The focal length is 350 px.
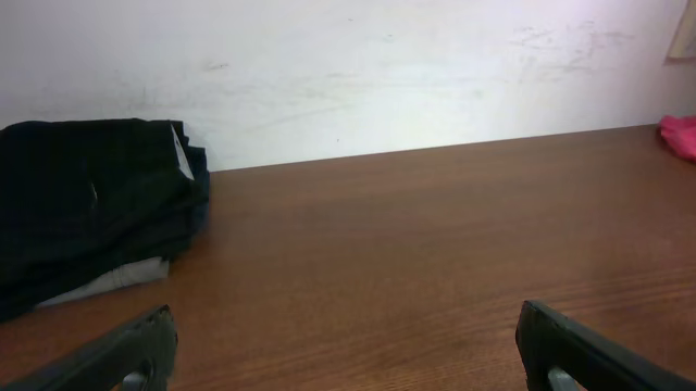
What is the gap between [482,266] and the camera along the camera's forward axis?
1.248 ft

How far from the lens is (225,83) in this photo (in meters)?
0.546

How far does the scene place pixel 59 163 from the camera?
16.81 inches

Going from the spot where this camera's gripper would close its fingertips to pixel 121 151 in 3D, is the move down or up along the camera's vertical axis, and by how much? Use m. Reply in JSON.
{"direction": "up", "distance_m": 0.093}

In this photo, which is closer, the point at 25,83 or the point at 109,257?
the point at 109,257

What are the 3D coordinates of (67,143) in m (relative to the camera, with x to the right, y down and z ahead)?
(-0.361, -0.068, 0.449)

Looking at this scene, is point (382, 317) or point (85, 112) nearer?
point (382, 317)

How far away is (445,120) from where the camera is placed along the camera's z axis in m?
0.659

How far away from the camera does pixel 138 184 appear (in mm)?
386

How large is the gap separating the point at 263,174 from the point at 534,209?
0.416 m

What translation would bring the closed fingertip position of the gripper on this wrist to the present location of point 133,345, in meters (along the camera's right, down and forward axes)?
(-0.046, -0.001, -0.019)

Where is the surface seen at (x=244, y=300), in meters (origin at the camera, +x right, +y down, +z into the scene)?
(-0.102, 0.101, 0.343)

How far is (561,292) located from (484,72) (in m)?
0.429

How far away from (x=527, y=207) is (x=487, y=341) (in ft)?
0.829

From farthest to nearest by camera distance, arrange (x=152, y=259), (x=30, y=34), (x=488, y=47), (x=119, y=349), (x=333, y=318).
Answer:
(x=488, y=47) > (x=30, y=34) > (x=152, y=259) > (x=333, y=318) > (x=119, y=349)

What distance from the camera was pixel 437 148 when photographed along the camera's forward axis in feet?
2.231

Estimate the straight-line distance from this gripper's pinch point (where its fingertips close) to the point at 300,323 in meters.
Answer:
0.240

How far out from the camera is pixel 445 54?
60.0 cm

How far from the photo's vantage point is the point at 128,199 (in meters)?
0.367

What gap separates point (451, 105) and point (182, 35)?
0.457m

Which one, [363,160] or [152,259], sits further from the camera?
[363,160]

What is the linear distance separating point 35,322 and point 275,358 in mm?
233

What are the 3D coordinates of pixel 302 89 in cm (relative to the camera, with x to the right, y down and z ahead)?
(-7.6, -17.5, 57.6)

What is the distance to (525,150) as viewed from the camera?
662mm

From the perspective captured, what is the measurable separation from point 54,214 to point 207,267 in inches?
6.47

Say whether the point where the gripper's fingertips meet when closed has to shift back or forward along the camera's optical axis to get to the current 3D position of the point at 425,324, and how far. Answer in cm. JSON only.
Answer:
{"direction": "forward", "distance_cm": 21.9}

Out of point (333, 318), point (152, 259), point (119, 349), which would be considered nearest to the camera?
point (119, 349)
